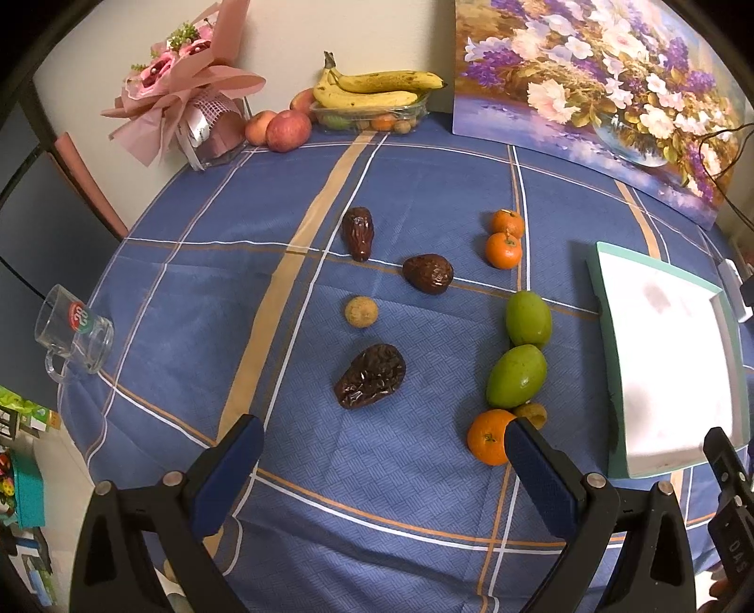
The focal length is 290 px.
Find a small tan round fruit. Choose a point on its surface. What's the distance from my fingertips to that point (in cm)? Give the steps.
Where the fingertips would meet: pixel (380, 407), depth ≈ 13.1 cm
Small tan round fruit: pixel (361, 311), depth ≈ 22.6 cm
Ahead = object depth − fingertip depth = 22.6 − 13.1 = 9.5 cm
Right of the fingertips ≈ -1.5 cm
Down from the fingertips ≈ -5.0 cm
Straight-line distance = √(ahead² + right² + down²) = √(9.5² + (-1.5)² + (-5.0)²) = 10.8 cm
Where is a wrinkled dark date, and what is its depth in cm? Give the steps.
Pixel: (371, 376)
Edges: (336, 399), (402, 355)
Size in the image = √((402 − 336)² + (399 − 355)²) = 79 px
Real size ≈ 5.6 cm
Depth = focal length × real size ÷ size in the image = 290 × 5.6 ÷ 79 = 20.6 cm
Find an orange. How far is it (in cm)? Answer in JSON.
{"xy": [488, 441], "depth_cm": 16.8}
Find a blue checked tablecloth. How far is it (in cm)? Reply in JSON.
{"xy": [377, 472], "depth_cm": 19.0}
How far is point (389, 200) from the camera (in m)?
0.303
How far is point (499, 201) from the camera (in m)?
0.292
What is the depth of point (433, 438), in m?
0.198
